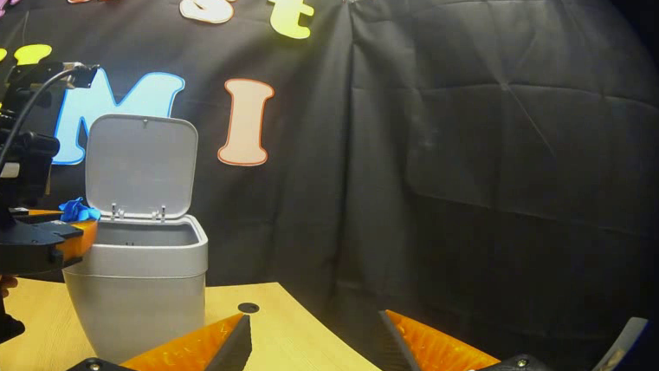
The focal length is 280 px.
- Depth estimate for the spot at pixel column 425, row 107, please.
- Around 85.8 cm.
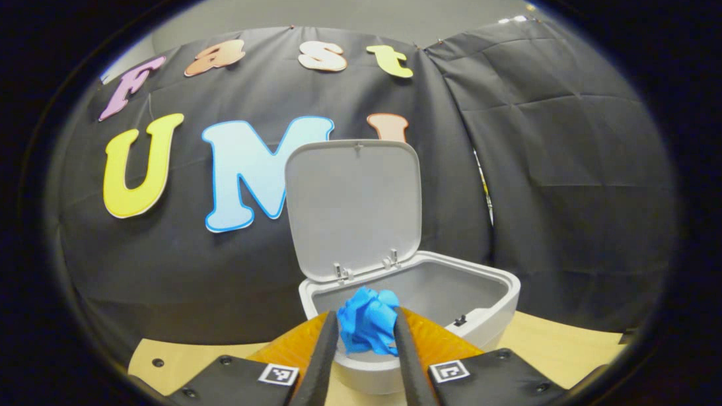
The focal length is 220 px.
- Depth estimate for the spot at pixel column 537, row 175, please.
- Around 60.5 cm.
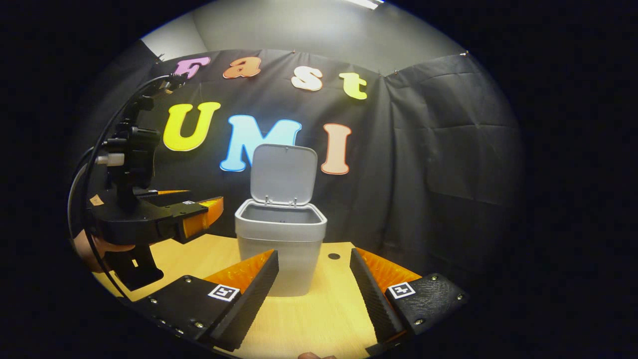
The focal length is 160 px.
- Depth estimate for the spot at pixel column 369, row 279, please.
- Around 8.7 cm.
